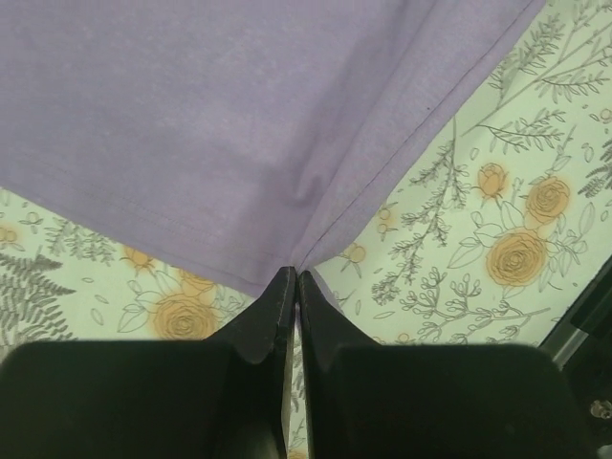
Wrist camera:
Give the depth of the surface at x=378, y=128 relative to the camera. Around 0.18 m.
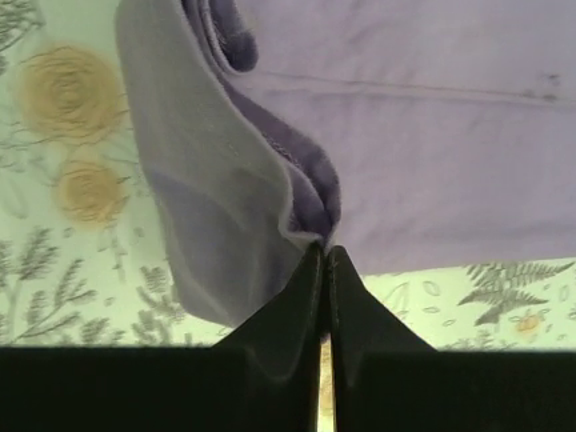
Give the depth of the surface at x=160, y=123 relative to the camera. Around 0.18 m.
